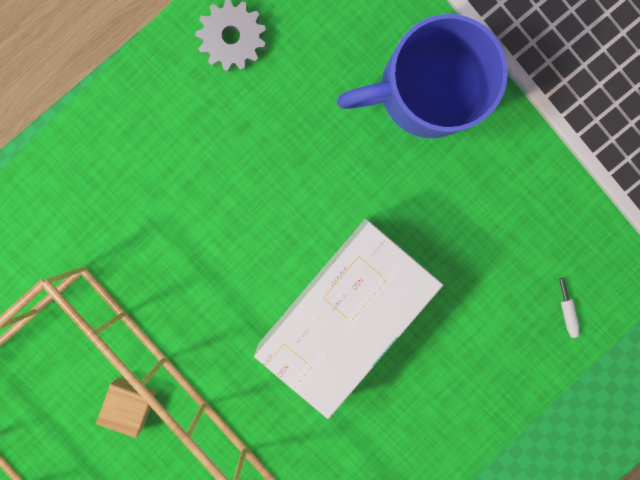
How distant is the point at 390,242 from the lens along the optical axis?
0.79 metres

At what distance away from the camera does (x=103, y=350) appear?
0.74 m

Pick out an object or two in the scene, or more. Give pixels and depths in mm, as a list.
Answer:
- cube (124, 409): 840 mm
- plug (569, 311): 860 mm

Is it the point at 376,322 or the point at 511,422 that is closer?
the point at 376,322

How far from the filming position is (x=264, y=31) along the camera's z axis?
842mm

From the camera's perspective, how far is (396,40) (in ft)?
2.82

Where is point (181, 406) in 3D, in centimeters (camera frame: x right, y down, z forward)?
(-10.8, 13.0, 87.2)

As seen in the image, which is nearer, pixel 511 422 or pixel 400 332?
pixel 400 332

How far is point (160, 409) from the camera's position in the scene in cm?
74.7

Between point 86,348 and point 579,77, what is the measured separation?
1.413ft

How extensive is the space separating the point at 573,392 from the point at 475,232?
147 millimetres

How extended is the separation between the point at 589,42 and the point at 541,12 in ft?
0.14

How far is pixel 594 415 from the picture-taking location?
2.867ft

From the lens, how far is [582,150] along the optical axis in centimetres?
84.9

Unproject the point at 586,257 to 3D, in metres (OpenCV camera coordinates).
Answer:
(0.206, 0.014, 0.867)

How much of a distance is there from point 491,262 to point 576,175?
3.69 inches

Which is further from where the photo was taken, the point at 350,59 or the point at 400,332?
the point at 350,59

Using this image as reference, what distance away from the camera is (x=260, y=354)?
0.80m
